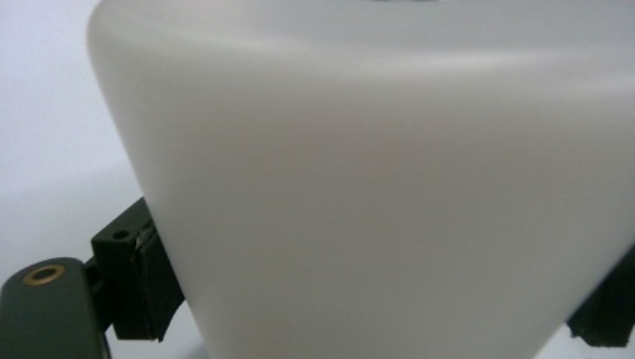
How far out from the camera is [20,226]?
136 millimetres

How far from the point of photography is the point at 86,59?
22.6 cm

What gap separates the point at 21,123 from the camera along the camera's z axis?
0.17m

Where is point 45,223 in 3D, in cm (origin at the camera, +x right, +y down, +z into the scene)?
(-11.8, 1.9, 14.0)

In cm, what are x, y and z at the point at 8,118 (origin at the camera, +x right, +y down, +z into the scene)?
(-16.4, -3.2, 17.1)

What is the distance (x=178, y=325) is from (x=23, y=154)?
0.12 meters

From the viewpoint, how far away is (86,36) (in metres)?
0.24

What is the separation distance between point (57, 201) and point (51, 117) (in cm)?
6.3

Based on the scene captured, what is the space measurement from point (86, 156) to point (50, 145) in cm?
1.8

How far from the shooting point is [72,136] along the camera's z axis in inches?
6.96

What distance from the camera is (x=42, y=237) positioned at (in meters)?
0.14

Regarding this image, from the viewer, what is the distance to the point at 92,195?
15.6 cm

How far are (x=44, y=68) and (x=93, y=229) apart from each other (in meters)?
0.13

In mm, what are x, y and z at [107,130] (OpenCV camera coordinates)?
(-122, -28, 187)

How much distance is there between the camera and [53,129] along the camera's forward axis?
0.18 m

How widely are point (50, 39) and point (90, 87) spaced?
0.06 meters

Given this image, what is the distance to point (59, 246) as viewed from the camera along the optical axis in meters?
0.14
